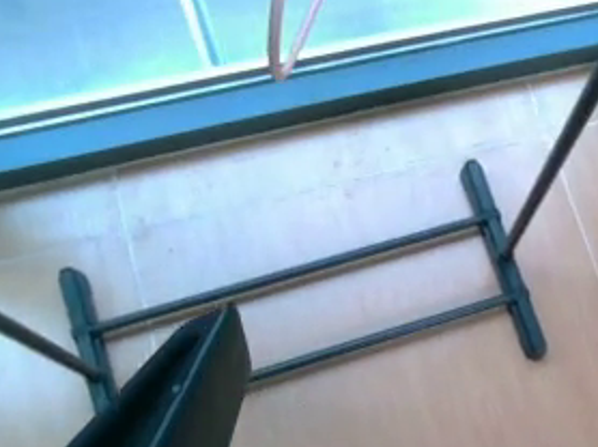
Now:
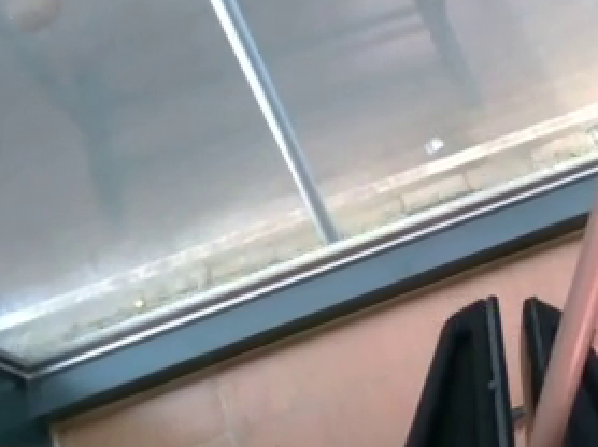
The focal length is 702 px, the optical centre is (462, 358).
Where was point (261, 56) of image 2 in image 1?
out of view
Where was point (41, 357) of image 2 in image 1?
out of view
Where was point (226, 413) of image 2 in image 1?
[122, 213]
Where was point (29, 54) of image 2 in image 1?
out of view
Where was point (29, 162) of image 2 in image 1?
out of view
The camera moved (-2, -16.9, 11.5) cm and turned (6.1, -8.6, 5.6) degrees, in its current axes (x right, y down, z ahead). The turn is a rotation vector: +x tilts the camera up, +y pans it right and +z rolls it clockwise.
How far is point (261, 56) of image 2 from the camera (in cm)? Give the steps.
Match in image 1: out of view, so can't triangulate
Depth ~ 80.6 cm
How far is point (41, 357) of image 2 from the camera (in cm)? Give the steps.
Match in image 1: out of view, so can't triangulate
Depth ~ 120.1 cm
